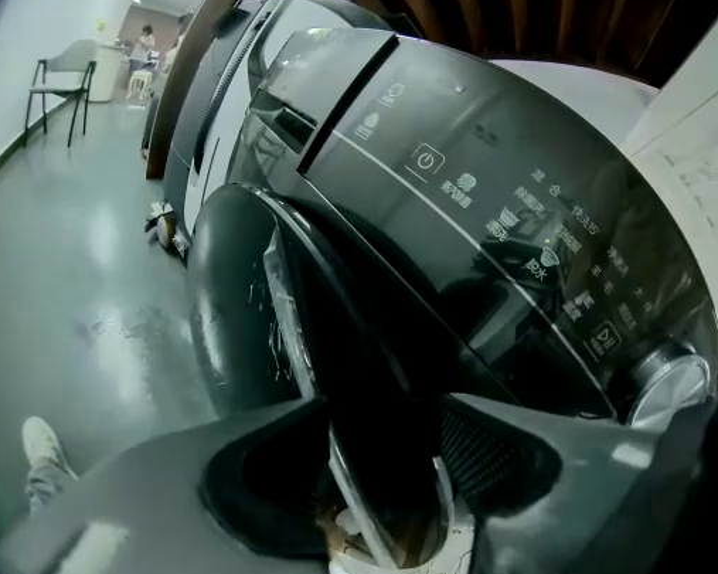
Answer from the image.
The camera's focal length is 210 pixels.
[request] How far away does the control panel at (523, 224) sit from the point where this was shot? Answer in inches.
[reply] 3.3 inches
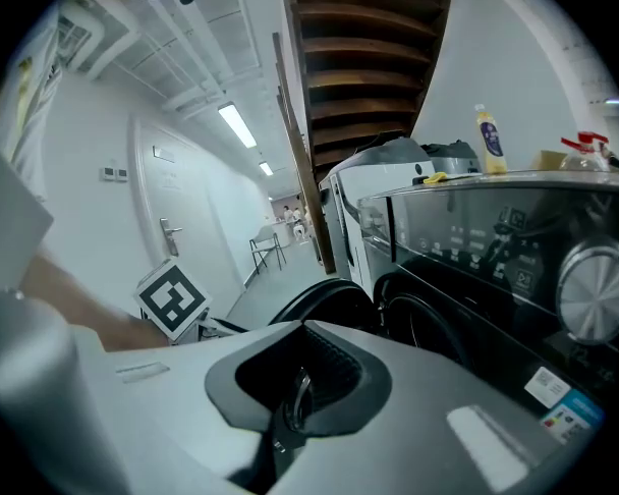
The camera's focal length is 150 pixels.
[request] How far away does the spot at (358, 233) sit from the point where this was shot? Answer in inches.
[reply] 29.7 inches
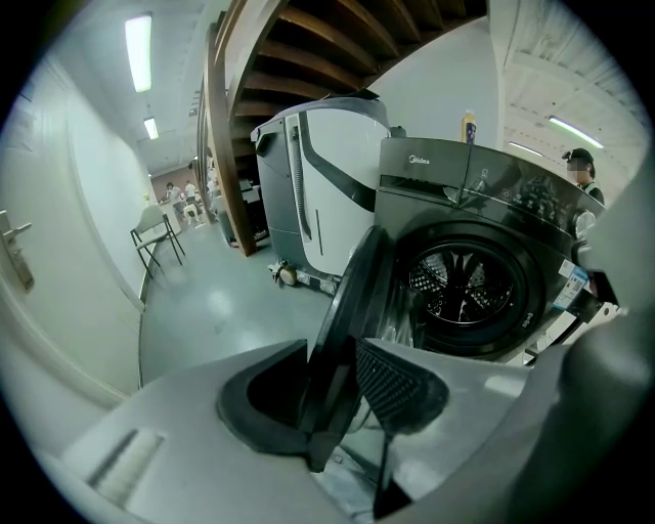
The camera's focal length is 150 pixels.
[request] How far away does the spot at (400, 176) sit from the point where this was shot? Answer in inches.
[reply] 12.4 inches
